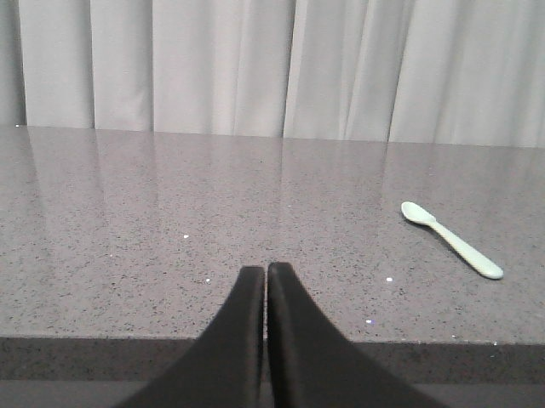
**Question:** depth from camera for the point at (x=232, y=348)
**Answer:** About 8 centimeters.

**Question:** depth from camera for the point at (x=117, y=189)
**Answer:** About 56 centimeters.

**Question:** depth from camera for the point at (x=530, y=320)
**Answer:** About 33 centimeters.

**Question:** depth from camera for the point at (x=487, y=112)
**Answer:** About 91 centimeters.

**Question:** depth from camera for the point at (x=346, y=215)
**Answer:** About 51 centimeters.

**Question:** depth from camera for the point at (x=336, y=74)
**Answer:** About 88 centimeters.

